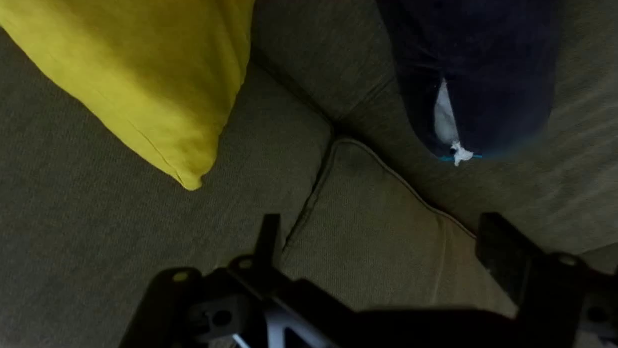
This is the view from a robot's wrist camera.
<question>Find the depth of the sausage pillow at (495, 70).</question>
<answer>Roughly 0.366 metres</answer>
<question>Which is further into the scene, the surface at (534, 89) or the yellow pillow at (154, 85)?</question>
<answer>The surface at (534, 89)</answer>
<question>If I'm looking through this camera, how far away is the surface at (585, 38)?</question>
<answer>Roughly 0.468 metres</answer>
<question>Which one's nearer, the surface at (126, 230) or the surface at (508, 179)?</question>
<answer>The surface at (126, 230)</answer>
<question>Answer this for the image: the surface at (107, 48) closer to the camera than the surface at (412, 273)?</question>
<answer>Yep</answer>
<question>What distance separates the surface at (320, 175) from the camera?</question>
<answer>Roughly 0.530 metres</answer>
